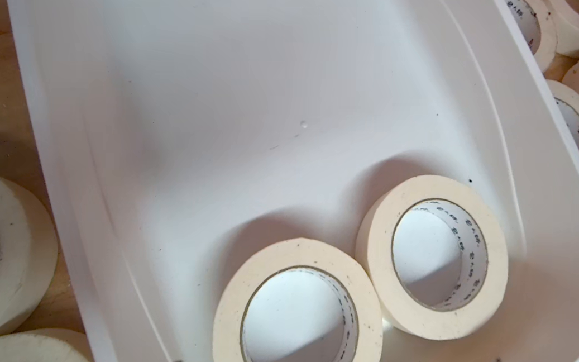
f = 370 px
Q1. Please tell me the depth of the point at x=516, y=95 as seen from the camera. Round it. Say it as you would aloud.
A1. twenty-nine centimetres

Q2. how much further is the point at x=187, y=124 than the point at x=41, y=336 from the cam
Round it. Say it as you would aloud.
A2. eight centimetres

Q3. I want to know how far the point at x=309, y=205 is from the camera. Round it. Say it as you would aloud.
A3. thirty-one centimetres

Q4. Tell me the distance from the camera to the point at x=315, y=327. Round it. Say it as you would aloud.
A4. twenty-nine centimetres

Q5. Find the depth of the point at x=560, y=246. Round it. Say it as you would aloud.
A5. twenty-seven centimetres

Q6. How far does the camera sit from the point at x=548, y=351? Round it. Say it as you would aloud.
A6. twenty-four centimetres

